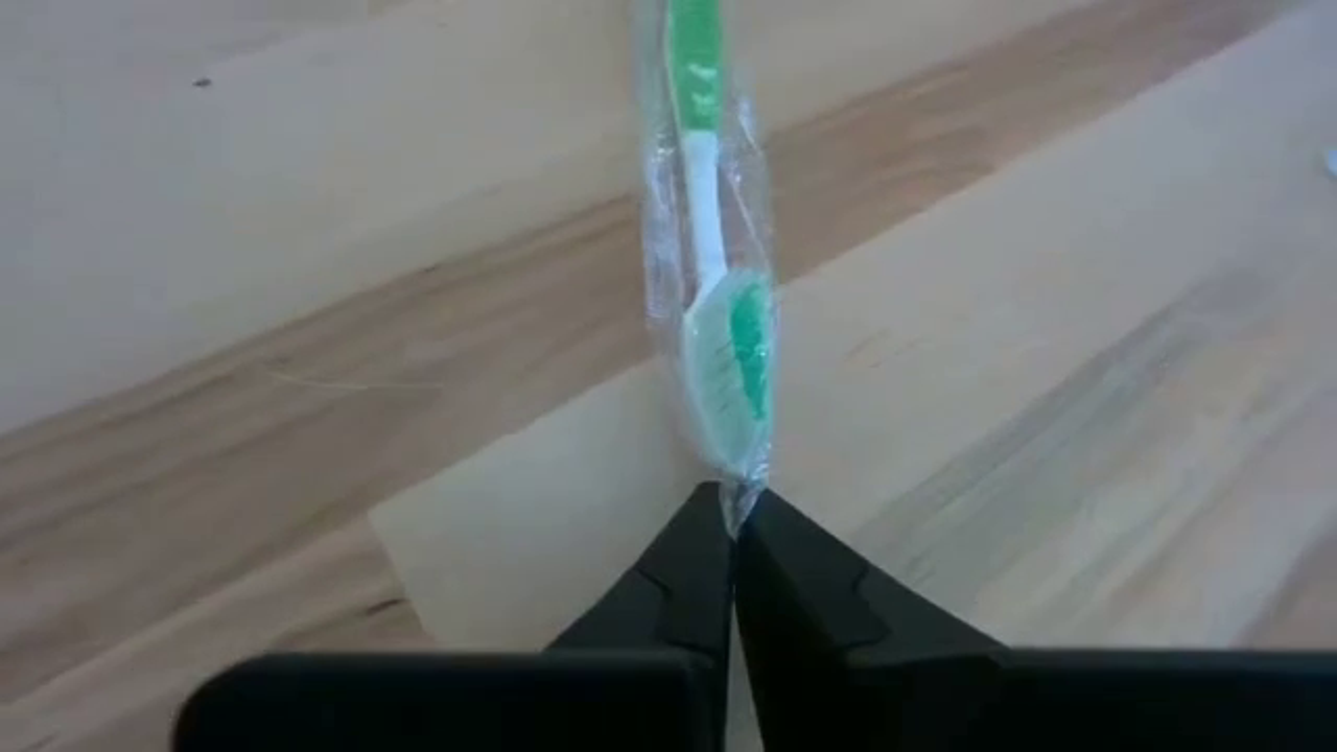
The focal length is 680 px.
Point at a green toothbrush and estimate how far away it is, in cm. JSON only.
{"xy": [711, 230], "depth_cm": 12.1}
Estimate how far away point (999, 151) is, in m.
0.14
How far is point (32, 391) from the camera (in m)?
0.10
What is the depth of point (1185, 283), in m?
0.14
